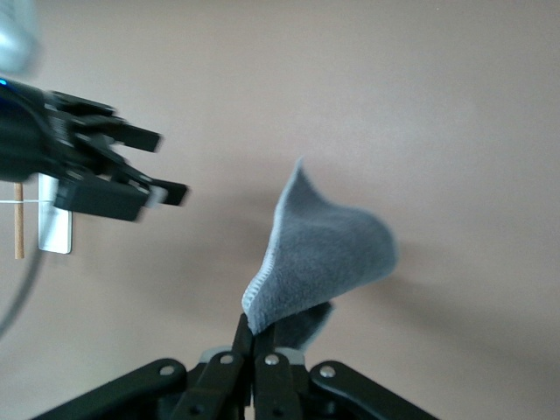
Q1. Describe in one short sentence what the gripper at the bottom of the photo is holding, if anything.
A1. It is holding a blue-grey cloth.

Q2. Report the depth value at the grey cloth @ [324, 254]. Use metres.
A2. around 0.17 meters

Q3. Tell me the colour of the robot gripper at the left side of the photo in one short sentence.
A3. The gripper at the left is black.

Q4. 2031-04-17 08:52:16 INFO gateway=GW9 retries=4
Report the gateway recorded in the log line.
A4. The gateway is GW9.

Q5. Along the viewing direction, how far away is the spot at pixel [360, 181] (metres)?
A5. around 0.53 meters

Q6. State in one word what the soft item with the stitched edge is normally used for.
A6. Cleaning

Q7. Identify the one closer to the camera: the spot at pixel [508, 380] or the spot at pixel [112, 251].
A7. the spot at pixel [508, 380]

